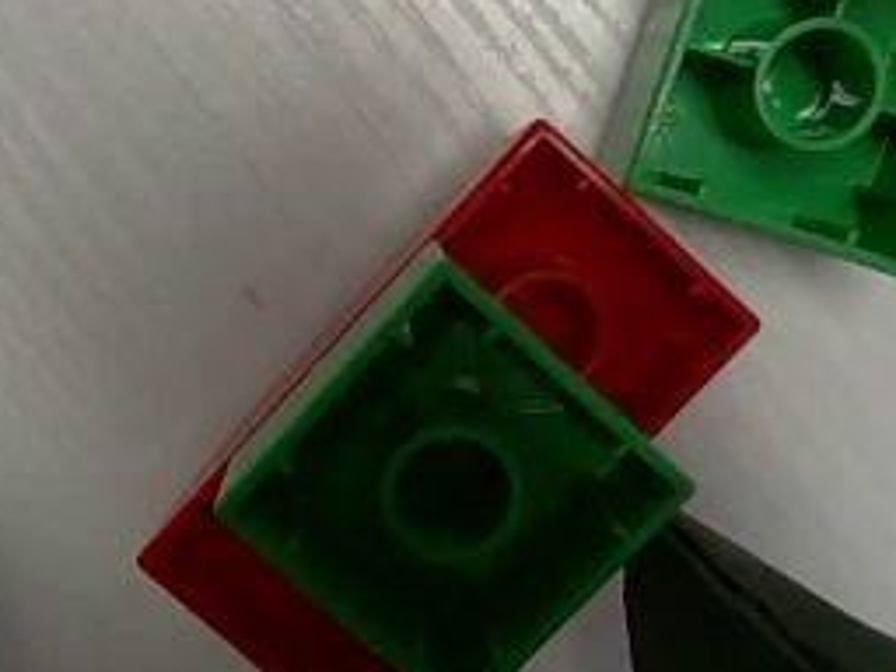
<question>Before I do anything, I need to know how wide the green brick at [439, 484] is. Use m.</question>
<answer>0.033</answer>
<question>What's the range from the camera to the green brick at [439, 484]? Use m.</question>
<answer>0.128</answer>
